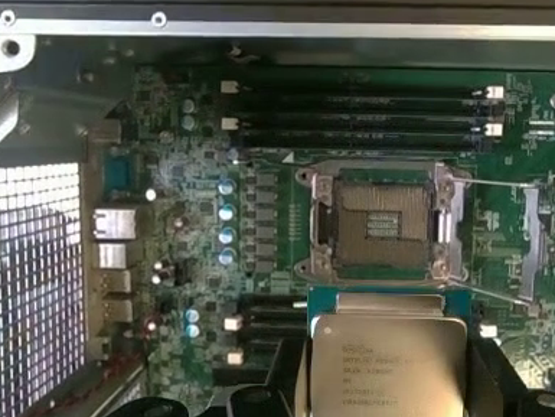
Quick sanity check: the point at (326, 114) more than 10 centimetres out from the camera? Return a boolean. True
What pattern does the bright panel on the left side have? A grid of small openings
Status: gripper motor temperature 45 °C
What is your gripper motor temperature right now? 45 °C
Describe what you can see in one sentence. A black gripper holds a processor with a metal lid above a green motherboard, near an open, empty socket inside a computer case.
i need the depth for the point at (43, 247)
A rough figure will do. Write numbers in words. Twenty-eight centimetres.
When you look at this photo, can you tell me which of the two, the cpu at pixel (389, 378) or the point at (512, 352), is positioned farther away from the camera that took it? The point at (512, 352).
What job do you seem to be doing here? Installing a CPU in a motherboard
